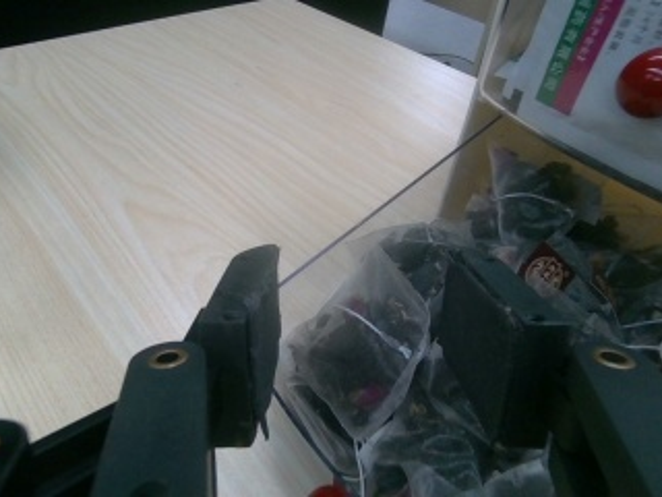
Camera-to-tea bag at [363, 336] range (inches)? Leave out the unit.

5.5

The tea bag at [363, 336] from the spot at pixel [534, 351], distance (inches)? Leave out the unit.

2.9

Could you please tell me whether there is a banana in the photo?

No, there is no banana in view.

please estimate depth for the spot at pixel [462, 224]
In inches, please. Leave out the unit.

7.4

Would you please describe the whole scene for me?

A dark two-fingered gripper is reaching toward a see-through container filled with mesh sachets of dried plant material. The container rests on a light wood-grain tabletop. At the upper right, there is a shiny red round object near a printed sheet with green and pink stripes.

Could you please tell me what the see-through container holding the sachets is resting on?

The container is resting on a light wood-grain tabletop.

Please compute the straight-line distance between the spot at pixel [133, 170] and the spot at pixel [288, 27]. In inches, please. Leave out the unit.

11.5

